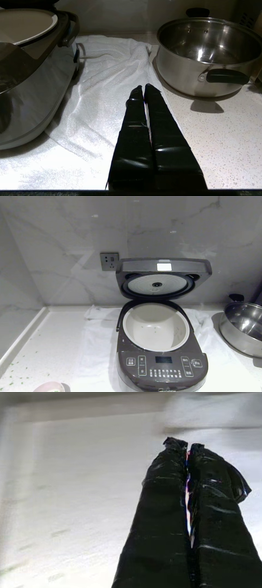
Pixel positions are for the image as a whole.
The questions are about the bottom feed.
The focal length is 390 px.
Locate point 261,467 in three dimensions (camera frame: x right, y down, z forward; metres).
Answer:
(0.205, -0.034, 0.591)

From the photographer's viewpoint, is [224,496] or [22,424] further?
[22,424]

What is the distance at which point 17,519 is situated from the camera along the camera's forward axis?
0.573m

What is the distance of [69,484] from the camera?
2.015 ft

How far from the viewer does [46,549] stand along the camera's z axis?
1.751 feet

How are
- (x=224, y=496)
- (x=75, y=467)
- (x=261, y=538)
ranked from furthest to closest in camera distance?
1. (x=75, y=467)
2. (x=261, y=538)
3. (x=224, y=496)

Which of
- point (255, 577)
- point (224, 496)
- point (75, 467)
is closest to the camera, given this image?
point (255, 577)

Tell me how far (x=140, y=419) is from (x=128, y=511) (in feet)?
0.706

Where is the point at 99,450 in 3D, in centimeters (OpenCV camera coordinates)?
(-5.2, -6.7, 66.4)

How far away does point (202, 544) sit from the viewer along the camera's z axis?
0.293ft

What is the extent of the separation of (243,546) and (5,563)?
483mm

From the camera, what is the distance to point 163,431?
26.69 inches

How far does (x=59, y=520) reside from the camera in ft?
1.859

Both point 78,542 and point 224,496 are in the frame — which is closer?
point 224,496

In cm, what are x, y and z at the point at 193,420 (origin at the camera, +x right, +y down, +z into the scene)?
(10.6, -11.7, 64.7)

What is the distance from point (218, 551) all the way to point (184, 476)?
38mm

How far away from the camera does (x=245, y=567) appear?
0.272ft

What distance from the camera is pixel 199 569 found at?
0.083 m

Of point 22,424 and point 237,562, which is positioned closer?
point 237,562

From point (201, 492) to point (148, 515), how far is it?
17 mm

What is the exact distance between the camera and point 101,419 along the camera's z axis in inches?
28.42

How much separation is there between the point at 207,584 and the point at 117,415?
2.181 feet

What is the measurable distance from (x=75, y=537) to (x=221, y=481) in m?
0.448
